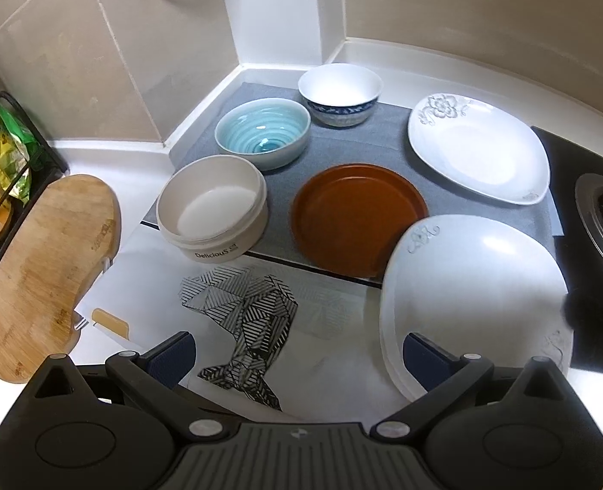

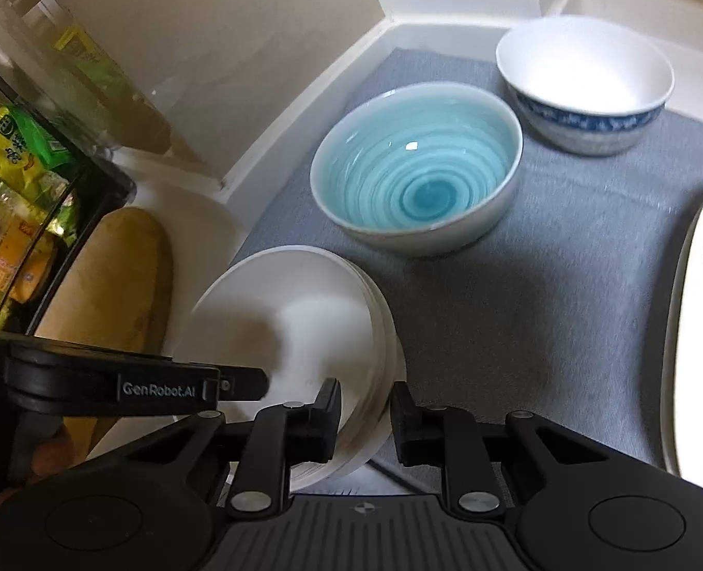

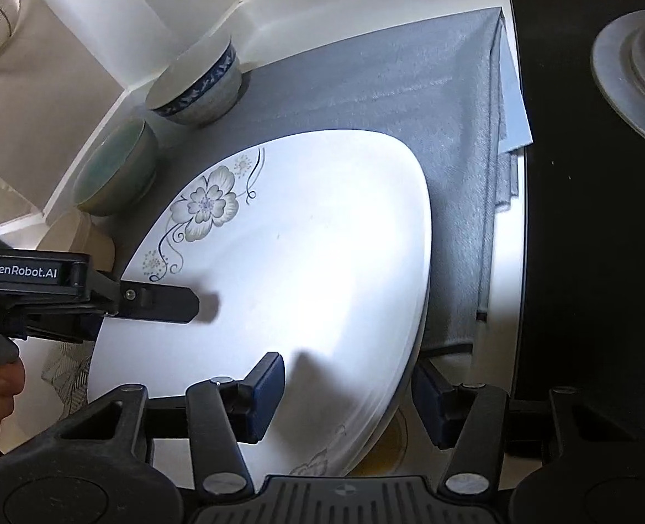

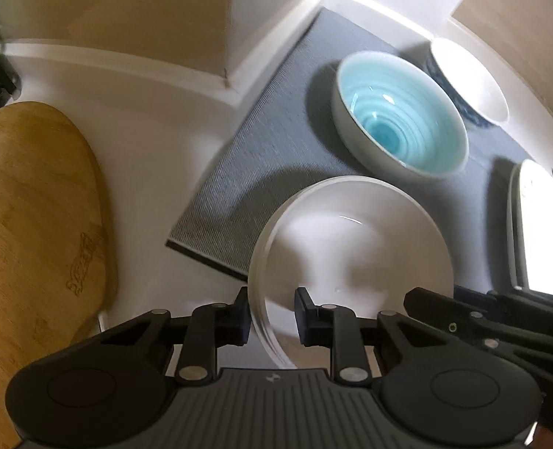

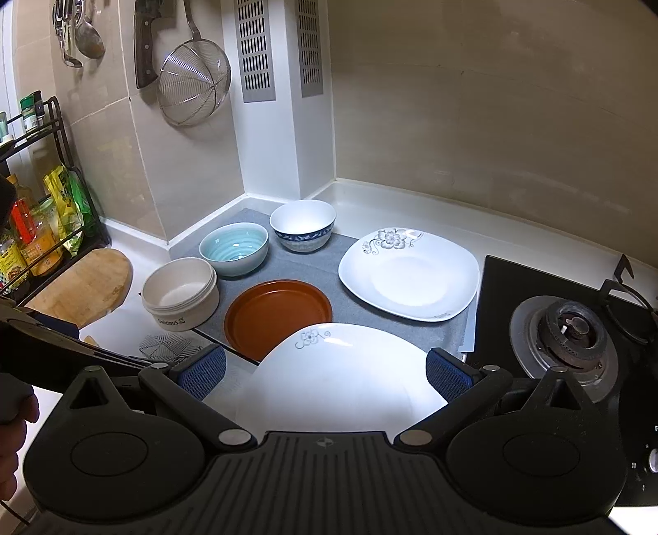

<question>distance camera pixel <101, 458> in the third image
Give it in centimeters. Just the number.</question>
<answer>5.7</answer>
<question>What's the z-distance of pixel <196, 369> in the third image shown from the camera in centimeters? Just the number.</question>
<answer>17.4</answer>
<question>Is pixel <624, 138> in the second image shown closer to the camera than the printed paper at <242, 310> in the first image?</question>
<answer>yes</answer>
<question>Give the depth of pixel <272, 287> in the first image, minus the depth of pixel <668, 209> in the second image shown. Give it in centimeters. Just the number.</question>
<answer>14.0</answer>
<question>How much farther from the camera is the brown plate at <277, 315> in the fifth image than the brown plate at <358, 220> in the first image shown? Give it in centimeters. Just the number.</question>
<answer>8.5</answer>
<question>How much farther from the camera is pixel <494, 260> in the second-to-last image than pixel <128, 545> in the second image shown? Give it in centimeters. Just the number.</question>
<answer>16.8</answer>
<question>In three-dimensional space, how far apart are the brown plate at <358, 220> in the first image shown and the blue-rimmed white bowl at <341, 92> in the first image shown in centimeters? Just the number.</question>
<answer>21.9</answer>
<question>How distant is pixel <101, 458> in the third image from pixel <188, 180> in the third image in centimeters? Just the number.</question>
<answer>33.0</answer>
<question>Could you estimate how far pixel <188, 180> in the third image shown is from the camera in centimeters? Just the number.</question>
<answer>35.8</answer>
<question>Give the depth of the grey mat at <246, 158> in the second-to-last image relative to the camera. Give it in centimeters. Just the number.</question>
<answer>19.0</answer>
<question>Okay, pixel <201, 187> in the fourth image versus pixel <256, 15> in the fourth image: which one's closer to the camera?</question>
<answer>pixel <256, 15> in the fourth image</answer>
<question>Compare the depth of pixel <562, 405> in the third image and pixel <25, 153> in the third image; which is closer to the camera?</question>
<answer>pixel <562, 405> in the third image</answer>
